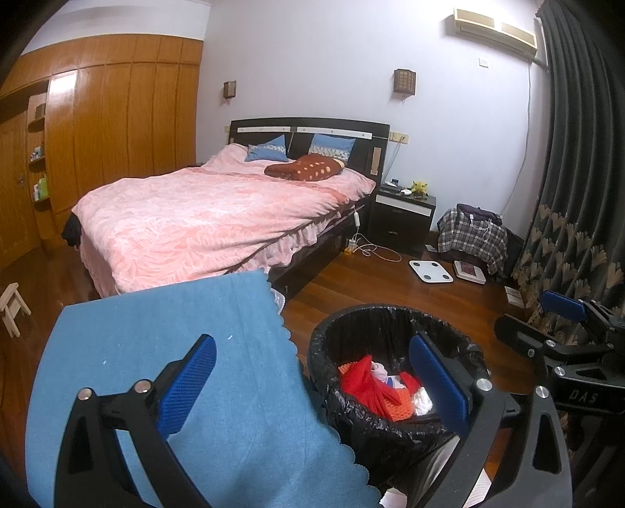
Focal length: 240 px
**Question:** Which is more close to camera, pixel (233, 84) or pixel (172, 302)?
**Answer:** pixel (172, 302)

**Question:** What's the camera depth reading for pixel (283, 229), in m?
**Answer:** 1.04 meters

**Question:** Compute the depth of pixel (411, 175) in camera coordinates. In m, please.
**Answer:** 1.91 meters

**Question:** Compute the depth of pixel (212, 402) in camera coordinates. In m, please.
**Answer:** 0.29 meters

**Question:** how far away is pixel (267, 102) from the camera in this shot
In m, please.
**Answer:** 2.23 meters

**Question:** Find the distance between pixel (283, 229) and pixel (267, 102). In m, please.
**Answer:** 2.11 meters

